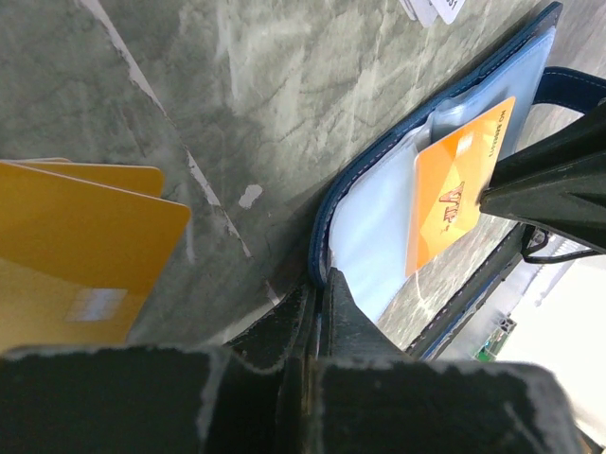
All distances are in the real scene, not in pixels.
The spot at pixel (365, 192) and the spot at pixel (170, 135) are 7.2 cm apart.
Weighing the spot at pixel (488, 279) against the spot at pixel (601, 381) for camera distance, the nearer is the spot at pixel (488, 279).
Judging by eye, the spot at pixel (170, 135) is 8.4 cm from the camera.
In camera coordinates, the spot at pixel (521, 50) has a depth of 15.5 cm.
